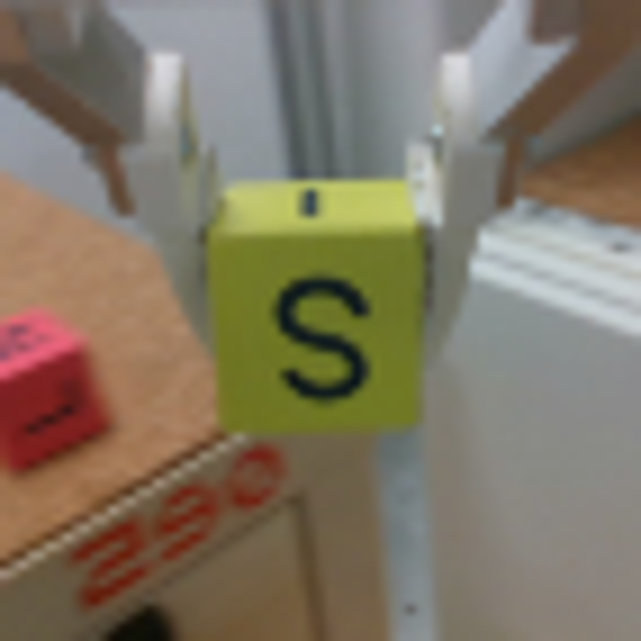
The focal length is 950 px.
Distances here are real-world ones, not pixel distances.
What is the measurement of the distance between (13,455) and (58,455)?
1.5cm

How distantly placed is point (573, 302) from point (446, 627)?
0.22m

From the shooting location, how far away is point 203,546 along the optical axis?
1.037 feet

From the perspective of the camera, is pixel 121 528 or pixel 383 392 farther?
pixel 121 528

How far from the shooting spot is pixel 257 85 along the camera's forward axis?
0.79m

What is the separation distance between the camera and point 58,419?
0.30 m

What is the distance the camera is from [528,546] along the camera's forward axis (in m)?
0.40

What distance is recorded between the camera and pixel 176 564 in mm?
311

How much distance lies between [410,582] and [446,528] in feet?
0.97

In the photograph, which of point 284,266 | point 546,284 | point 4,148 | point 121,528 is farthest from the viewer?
point 4,148

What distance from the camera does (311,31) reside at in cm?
76.1

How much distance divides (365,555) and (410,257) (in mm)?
234

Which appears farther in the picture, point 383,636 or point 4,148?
point 4,148

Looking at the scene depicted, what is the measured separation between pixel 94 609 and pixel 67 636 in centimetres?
1.0

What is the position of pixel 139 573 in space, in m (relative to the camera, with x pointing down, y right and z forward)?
(0.079, -0.056, 0.302)

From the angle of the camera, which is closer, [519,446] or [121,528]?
[121,528]

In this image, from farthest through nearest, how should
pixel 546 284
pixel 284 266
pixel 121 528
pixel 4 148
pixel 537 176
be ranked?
1. pixel 4 148
2. pixel 537 176
3. pixel 546 284
4. pixel 121 528
5. pixel 284 266

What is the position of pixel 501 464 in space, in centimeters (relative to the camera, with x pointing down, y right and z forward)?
(6.0, 7.4, 39.1)

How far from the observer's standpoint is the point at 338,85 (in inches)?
31.10

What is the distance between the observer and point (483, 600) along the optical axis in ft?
1.45

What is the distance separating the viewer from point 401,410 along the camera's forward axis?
183 millimetres

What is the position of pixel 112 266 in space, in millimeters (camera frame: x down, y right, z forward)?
(-24, -90, 418)

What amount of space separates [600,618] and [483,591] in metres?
0.07
